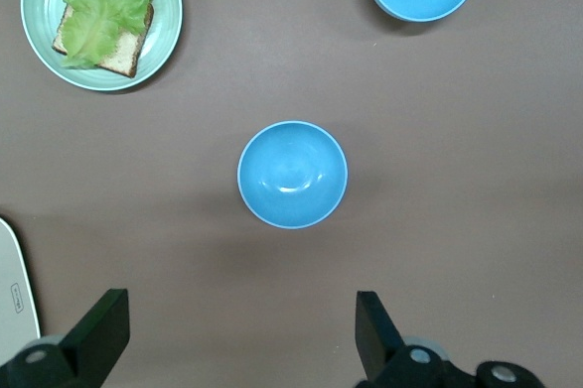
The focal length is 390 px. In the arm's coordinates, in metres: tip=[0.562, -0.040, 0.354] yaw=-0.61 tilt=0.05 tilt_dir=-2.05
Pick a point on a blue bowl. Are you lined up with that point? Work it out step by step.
Blue bowl: at (292, 165)
Going straight down, the gripper lands at: (259, 167)
Gap right in the picture ≈ 0.045 m
Gap up in the picture ≈ 0.001 m
Picture right, in the arm's axes = (cos(yaw), sin(yaw)) = (cos(-0.61), sin(-0.61)) = (0.820, -0.573)
Picture up, in the arm's axes = (-sin(yaw), cos(yaw)) = (0.573, 0.820)
Move = gap right × picture right + gap up × picture up = 0.045 × (0.820, -0.573) + 0.001 × (0.573, 0.820) = (0.037, -0.025) m
Target = tip + move = (0.562, -0.040) + (0.037, -0.025) = (0.599, -0.065) m
Length of the move = √(0.037² + (-0.025)²) = 0.045 m
Lined up (within 0.02 m)? 0.045 ≥ 0.02, so no
